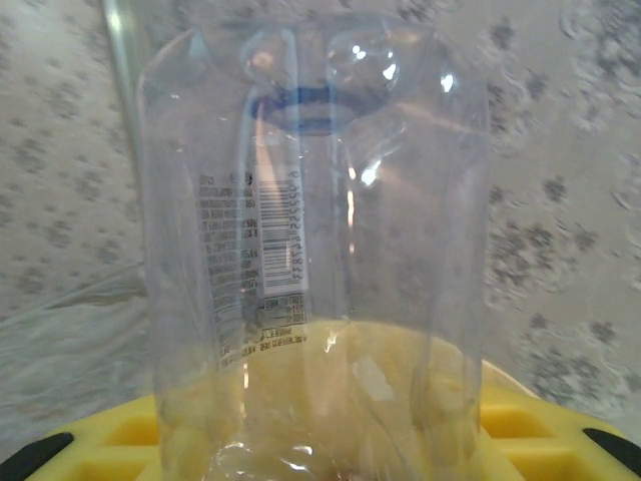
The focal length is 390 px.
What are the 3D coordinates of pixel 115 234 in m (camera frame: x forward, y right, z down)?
(0.656, -0.348, -0.010)

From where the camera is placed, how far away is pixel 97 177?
58.7 centimetres

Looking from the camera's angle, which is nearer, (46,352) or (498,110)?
(498,110)

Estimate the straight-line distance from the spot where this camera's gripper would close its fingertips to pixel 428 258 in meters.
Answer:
0.11

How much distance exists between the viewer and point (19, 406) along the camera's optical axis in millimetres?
480

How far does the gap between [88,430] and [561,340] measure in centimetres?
25.8

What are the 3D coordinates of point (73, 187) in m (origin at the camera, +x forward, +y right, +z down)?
(0.570, -0.365, -0.078)

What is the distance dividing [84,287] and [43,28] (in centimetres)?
38.3

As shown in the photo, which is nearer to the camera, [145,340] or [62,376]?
[62,376]

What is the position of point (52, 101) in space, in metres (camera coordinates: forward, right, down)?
(0.498, -0.346, -0.179)

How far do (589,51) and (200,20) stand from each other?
353 millimetres

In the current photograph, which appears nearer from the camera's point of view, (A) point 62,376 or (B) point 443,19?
(B) point 443,19

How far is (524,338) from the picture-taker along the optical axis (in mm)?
259

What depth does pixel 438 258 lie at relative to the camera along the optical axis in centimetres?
18.8

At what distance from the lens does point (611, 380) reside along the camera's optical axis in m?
0.23

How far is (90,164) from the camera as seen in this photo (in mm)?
569

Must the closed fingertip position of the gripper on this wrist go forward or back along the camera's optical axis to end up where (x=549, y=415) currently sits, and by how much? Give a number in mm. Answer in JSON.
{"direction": "back", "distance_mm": 26}

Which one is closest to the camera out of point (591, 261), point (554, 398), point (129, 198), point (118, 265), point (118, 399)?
point (591, 261)

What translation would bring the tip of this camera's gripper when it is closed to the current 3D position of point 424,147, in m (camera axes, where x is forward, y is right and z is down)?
(0.085, 0.046, -0.078)

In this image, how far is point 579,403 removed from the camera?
0.25 meters

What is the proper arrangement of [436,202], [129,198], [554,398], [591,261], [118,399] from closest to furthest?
[436,202] → [591,261] → [554,398] → [118,399] → [129,198]

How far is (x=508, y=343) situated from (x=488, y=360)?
24 millimetres

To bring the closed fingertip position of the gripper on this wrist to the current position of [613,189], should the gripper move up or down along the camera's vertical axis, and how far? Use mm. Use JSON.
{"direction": "up", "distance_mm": 61}

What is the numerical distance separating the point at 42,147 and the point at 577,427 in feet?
2.08

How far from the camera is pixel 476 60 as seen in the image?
216 millimetres

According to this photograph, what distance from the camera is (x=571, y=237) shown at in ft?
0.70

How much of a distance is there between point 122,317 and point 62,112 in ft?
0.99
